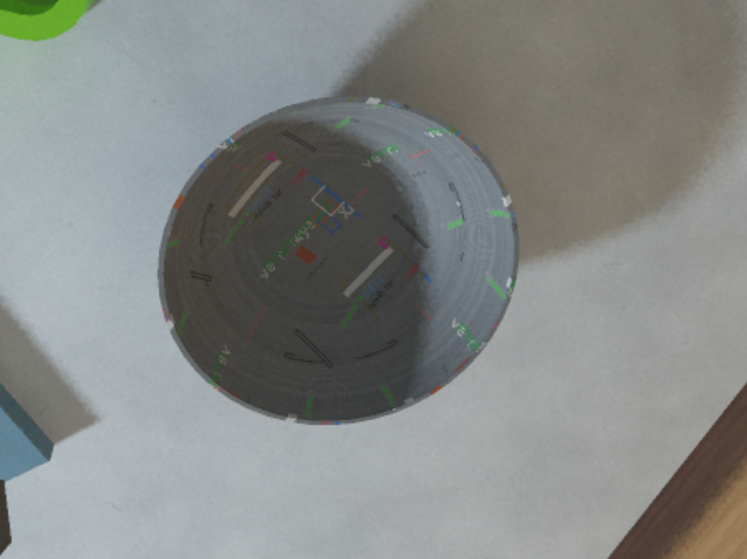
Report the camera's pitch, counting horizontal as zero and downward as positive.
Roughly 61°.
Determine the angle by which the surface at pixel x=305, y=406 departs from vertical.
Roughly 19°.
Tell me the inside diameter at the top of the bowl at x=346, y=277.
Roughly 11.2 cm.
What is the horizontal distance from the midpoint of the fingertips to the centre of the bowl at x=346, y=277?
Roughly 3.6 cm.
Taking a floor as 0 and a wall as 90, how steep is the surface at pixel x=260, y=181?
Roughly 40°.
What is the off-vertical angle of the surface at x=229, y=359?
Roughly 30°.
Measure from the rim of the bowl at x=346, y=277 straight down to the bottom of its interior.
Roughly 3.8 cm.
